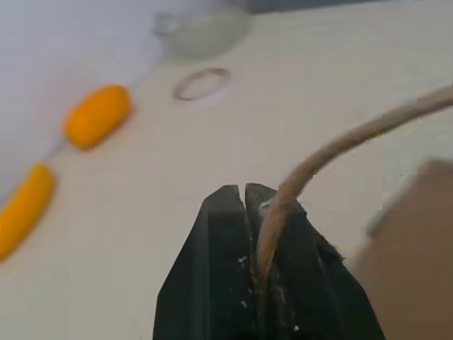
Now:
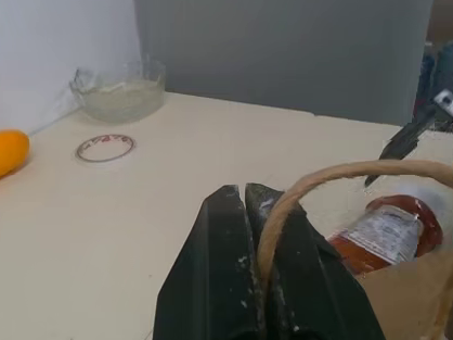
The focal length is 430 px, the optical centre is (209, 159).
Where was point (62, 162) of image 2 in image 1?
[163, 106]
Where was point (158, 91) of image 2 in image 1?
[243, 16]
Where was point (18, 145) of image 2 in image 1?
[121, 98]
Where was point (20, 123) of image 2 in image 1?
[116, 78]
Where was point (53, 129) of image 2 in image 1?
[148, 78]
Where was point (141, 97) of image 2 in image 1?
[226, 25]
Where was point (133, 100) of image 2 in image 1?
[219, 30]
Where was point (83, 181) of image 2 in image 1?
[188, 120]
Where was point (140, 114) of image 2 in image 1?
[229, 43]
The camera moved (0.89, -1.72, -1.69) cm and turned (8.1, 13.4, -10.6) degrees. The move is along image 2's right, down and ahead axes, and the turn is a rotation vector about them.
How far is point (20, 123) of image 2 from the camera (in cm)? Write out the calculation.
Match in image 1: (116, 78)
Lens distortion: small
Without the rotation = (116, 78) rotated by (-8.1, -13.4, 10.6) degrees = (19, 110)
Parallax in y = 110 − 123 = -13 px
Pixels from centre = 110 − 159 = -49 px
Depth = (focal length × move down − pixels from centre × move ahead) ÷ parallax = (430 × (-1.72) − (-49) × (-1.69)) ÷ (-13) = (-739.6 − 82.81) ÷ (-13) = -822.41 ÷ (-13) = 63.3 cm
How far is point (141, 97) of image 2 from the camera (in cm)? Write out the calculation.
Match in image 1: (226, 25)
Lens distortion: small
Without the rotation = (226, 25) rotated by (-8.1, -13.4, 10.6) degrees = (144, 84)
Parallax in y = 84 − 97 = -13 px
Pixels from centre = 84 − 159 = -75 px
Depth = (focal length × move down − pixels from centre × move ahead) ÷ parallax = (430 × (-1.72) − (-75) × (-1.69)) ÷ (-13) = (-739.6 − 126.75) ÷ (-13) = -866.35 ÷ (-13) = 66.6 cm
